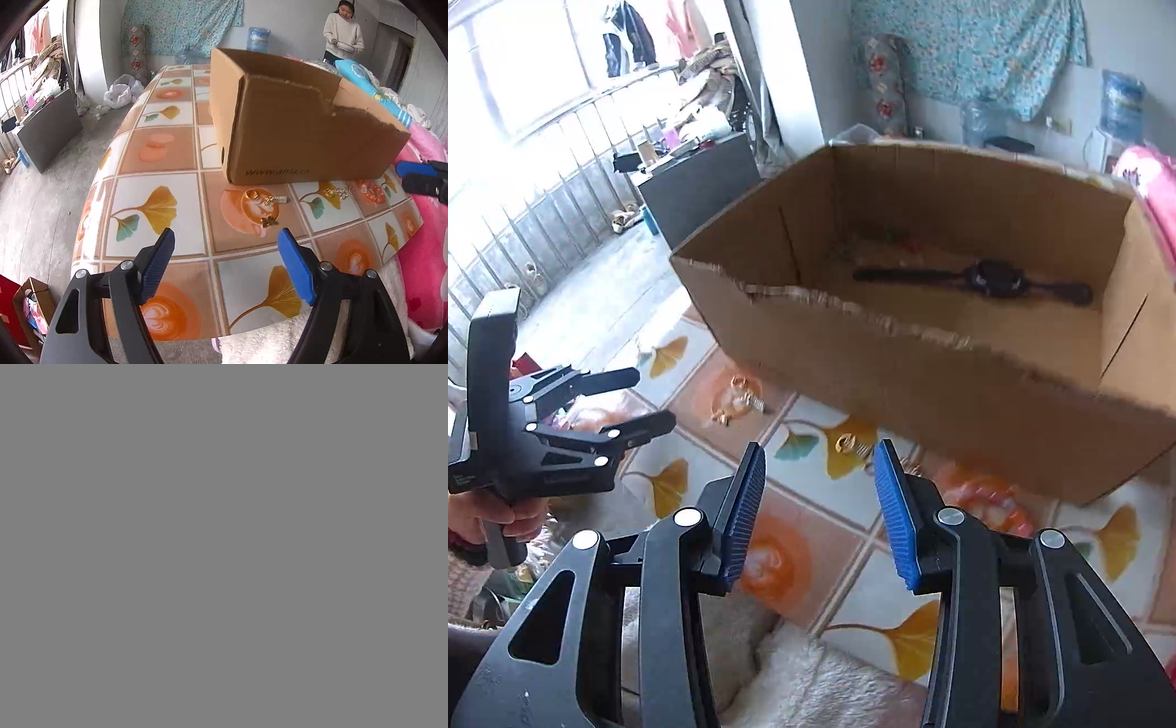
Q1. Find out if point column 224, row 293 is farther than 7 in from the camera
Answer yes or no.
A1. no

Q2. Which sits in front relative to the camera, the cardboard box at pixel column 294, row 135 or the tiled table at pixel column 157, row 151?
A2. the cardboard box

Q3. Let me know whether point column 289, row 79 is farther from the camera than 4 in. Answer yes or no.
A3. yes

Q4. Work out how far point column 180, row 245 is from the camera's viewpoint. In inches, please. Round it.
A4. 5 in

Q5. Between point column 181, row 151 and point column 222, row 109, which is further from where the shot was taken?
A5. point column 181, row 151

